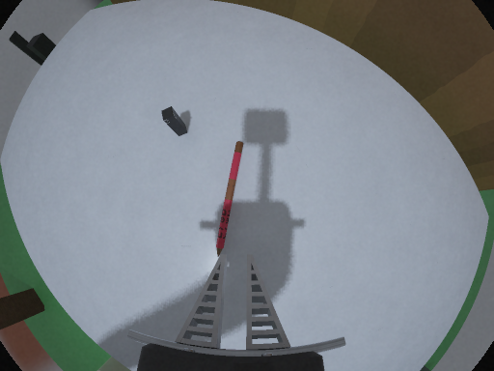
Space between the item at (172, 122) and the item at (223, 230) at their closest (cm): 7.1 cm
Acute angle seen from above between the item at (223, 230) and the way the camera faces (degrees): 12 deg
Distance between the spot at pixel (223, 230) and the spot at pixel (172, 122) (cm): 14.4 cm
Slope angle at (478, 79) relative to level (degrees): 90 deg
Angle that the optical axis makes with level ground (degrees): 84 deg
